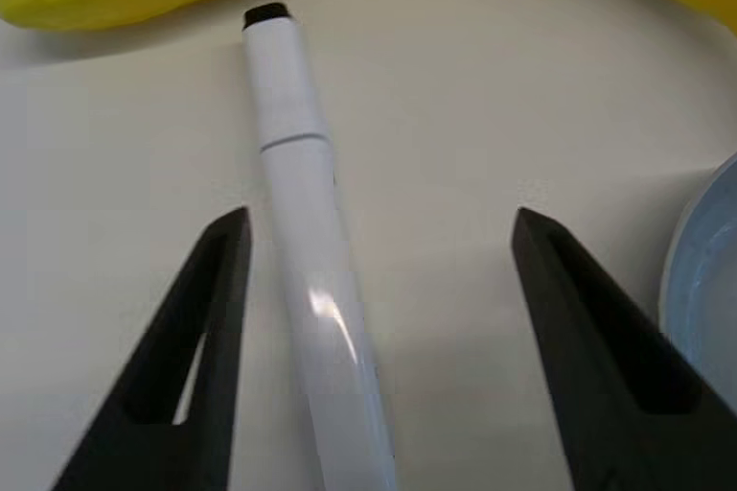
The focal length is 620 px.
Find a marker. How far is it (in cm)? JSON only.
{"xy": [331, 345], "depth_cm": 13.9}
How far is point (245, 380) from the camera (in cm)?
15.3
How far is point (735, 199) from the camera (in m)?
0.134
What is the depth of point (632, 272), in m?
0.149
